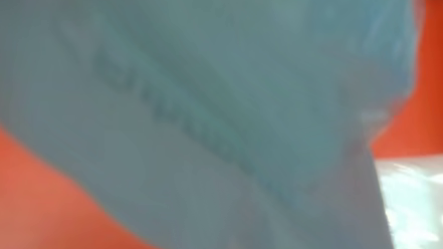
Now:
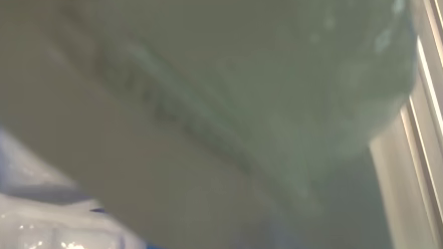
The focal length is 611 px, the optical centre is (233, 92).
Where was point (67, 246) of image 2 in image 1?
out of view
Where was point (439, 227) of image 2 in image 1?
out of view
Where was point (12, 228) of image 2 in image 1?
out of view
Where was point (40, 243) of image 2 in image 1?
out of view
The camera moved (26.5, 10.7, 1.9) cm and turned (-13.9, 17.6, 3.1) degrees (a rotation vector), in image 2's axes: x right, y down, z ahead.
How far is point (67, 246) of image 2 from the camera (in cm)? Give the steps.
Match in image 1: out of view, so can't triangulate
Estimated depth ~ 25.0 cm
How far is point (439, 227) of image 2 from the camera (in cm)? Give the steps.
Match in image 1: out of view, so can't triangulate
Estimated depth ~ 35.8 cm
